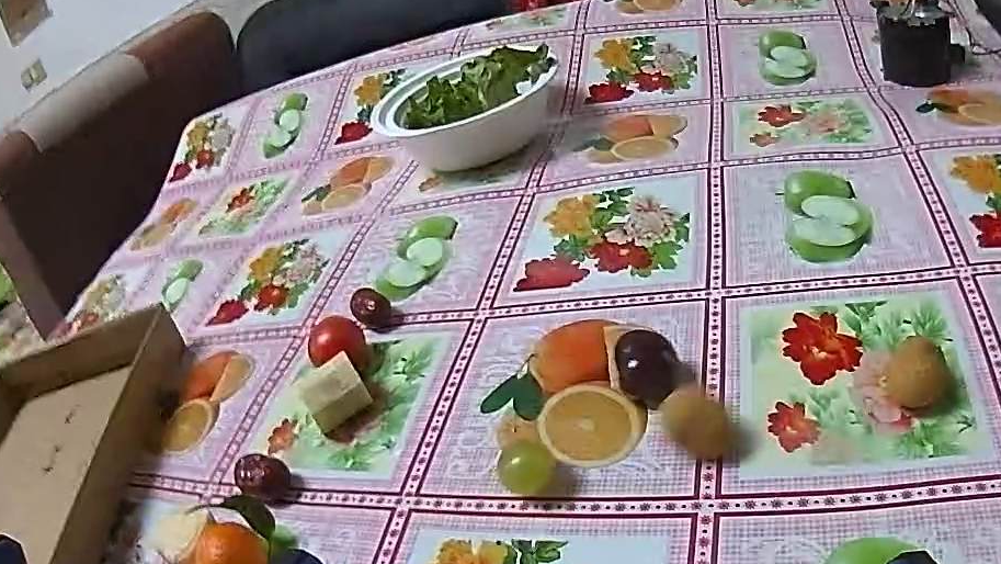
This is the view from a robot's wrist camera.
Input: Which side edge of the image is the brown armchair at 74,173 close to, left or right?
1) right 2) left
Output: 2)
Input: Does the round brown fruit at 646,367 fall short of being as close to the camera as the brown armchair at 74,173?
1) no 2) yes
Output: 1)
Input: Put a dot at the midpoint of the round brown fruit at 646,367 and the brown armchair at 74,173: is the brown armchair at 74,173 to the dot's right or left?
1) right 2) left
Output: 2)
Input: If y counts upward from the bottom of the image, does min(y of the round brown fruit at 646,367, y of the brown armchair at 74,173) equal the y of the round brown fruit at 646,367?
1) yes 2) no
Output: 1)
